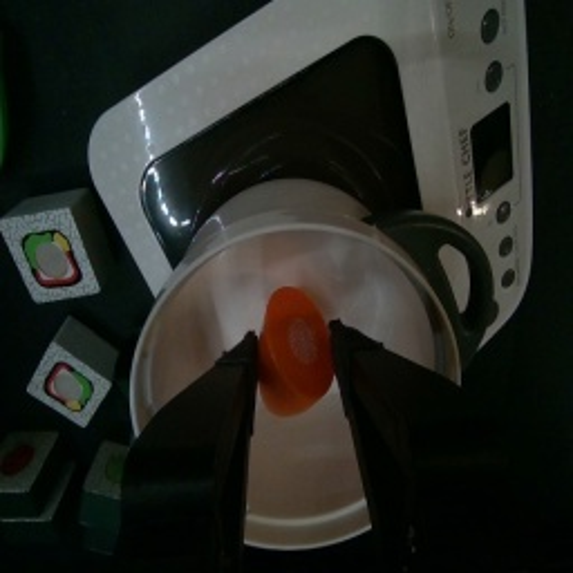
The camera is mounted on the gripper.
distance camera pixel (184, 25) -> Approx. 6.3 in.
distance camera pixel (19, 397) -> Approx. 9.6 in.
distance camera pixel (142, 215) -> Approx. 7.1 in.
